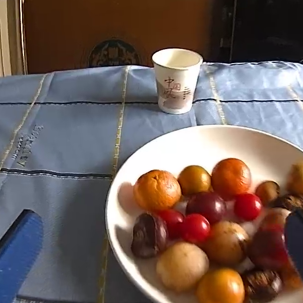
Question: Tell me if the white paper cup at 175,81 would slide into a 1 inch opening without touching the sides.
Answer: no

Question: Estimate the physical length of the white paper cup at 175,81 from the picture. Answer in a sentence.
Answer: The estimated length of the white paper cup at 175,81 is 4.2 inches.

Question: Report the point-to-point distance between the white bowl at 148,280 and the blue tablecloth at 17,181. Answer in a sentence.
Answer: The vector from the white bowl at 148,280 to the blue tablecloth at 17,181 has a length of 8.5 inches.

